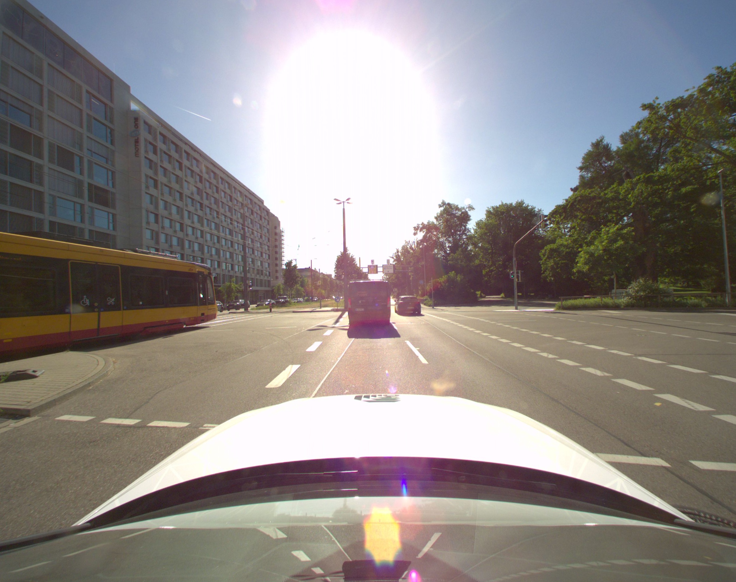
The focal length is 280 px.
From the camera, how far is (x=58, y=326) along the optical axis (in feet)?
25.8

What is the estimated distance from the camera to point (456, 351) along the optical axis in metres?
7.07

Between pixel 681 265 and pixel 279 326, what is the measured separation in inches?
1907

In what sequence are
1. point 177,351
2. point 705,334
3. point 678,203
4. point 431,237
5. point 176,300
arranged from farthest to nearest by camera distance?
1. point 431,237
2. point 678,203
3. point 176,300
4. point 705,334
5. point 177,351

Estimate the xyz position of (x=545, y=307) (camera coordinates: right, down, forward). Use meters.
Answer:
(13.91, 1.49, 22.27)

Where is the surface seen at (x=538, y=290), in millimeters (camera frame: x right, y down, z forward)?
(38379, 202, 64051)

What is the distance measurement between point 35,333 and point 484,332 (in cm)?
1348

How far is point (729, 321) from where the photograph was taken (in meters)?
10.8

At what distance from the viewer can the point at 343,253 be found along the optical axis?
37.5 m

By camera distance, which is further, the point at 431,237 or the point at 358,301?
the point at 431,237

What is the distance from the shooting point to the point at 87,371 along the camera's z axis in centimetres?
520

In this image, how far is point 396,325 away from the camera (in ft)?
43.4

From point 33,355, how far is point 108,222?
45.2 meters

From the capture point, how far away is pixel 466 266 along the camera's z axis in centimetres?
4564

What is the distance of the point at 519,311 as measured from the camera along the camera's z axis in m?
19.8

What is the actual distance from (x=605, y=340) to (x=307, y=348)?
8.51m

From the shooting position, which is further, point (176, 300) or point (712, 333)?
point (176, 300)

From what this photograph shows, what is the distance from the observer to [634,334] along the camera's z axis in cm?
871

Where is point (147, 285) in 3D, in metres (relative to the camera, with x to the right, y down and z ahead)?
(-8.78, -0.16, 10.70)

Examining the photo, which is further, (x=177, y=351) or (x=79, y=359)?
(x=177, y=351)

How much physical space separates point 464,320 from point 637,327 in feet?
21.4

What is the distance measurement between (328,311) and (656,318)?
2134cm

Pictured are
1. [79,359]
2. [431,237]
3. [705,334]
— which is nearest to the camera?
[79,359]
